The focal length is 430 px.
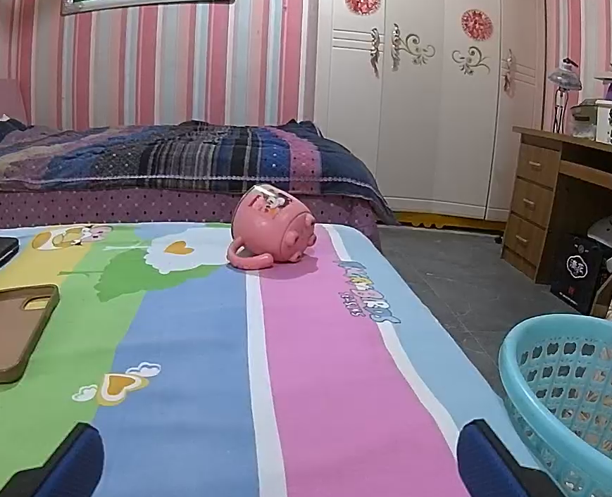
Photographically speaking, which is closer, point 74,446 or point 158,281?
point 74,446

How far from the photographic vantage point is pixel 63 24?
2.643 meters

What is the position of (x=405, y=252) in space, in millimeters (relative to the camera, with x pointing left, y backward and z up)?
(-510, -2196, -14)

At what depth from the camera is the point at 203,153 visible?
1235 millimetres

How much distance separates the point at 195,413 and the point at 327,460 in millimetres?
83

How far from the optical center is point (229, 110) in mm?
3024

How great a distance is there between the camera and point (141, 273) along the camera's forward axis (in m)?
0.428

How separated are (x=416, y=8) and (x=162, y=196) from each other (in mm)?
2104

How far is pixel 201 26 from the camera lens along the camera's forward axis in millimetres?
2808

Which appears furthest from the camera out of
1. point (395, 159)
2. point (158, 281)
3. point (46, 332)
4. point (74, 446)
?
point (395, 159)

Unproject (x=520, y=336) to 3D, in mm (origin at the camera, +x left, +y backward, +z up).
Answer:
(-177, -319, -67)

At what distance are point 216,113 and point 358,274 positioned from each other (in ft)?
9.357

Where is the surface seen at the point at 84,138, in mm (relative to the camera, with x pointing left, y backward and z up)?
(1188, -2095, 630)

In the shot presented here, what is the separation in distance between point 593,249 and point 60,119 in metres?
3.526

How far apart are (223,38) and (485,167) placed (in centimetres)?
202.1

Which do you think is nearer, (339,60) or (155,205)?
(155,205)

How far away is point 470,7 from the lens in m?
2.366

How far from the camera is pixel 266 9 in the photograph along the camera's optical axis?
282.1 cm

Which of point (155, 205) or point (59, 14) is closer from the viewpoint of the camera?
point (155, 205)

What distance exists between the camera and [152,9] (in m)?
2.720

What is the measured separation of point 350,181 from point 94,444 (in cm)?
116.1

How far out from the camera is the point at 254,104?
303.3 cm

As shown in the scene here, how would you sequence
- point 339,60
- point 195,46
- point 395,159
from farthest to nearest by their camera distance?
point 195,46
point 395,159
point 339,60
